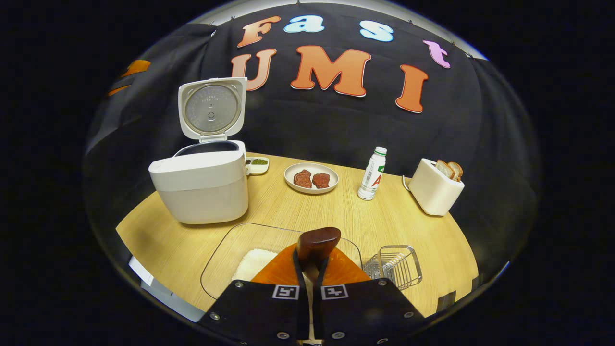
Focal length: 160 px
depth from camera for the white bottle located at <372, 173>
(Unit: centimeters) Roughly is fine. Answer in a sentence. The depth of the white bottle located at <372, 173> is 44 centimeters.
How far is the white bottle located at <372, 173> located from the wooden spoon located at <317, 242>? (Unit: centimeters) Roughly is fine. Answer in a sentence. The distance from the white bottle located at <372, 173> to the wooden spoon located at <317, 242> is 40 centimeters.
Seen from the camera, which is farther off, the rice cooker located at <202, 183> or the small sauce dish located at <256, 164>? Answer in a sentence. Of the pair the rice cooker located at <202, 183> and the small sauce dish located at <256, 164>, the one farther out is the small sauce dish.
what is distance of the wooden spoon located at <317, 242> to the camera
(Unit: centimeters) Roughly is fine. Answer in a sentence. Looking through the camera, the wooden spoon located at <317, 242> is about 9 centimeters away.
